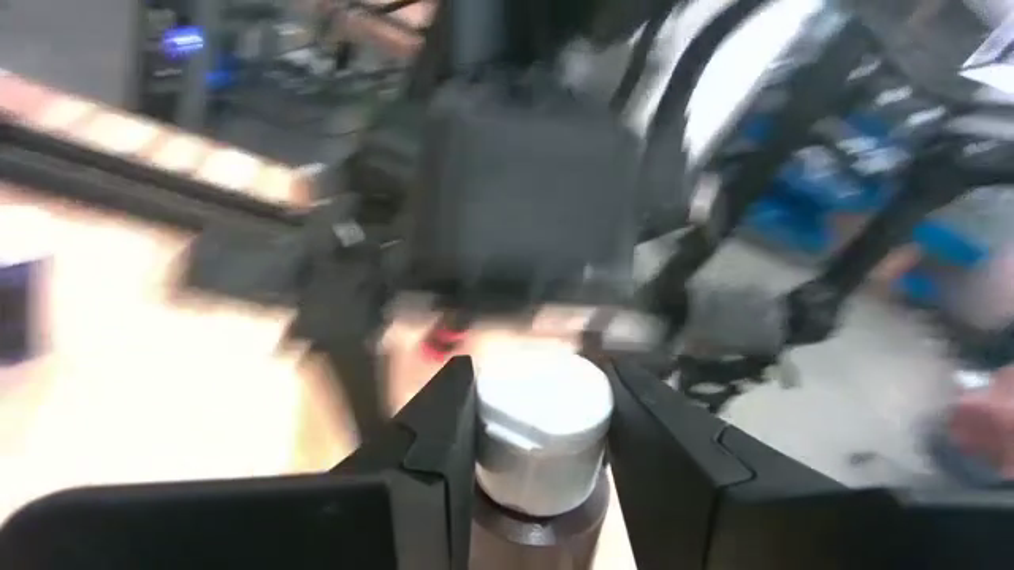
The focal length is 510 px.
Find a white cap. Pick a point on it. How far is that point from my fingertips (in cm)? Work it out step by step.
Where the fingertips would meet: at (557, 379), depth ~ 11.0 cm
White cap: at (544, 388), depth ~ 9.7 cm
Forward = object depth - fingertip depth = 9.7 - 11.0 = -1.3 cm
Right of the fingertips ~ -0.4 cm
Down from the fingertips ~ 0.0 cm
Straight-line distance = sqrt(forward**2 + right**2 + down**2) = sqrt((-1.3)**2 + (-0.4)**2 + 0.0**2) = 1.4 cm
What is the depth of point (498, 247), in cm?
11.1
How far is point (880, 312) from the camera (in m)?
5.24
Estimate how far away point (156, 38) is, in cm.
193.3
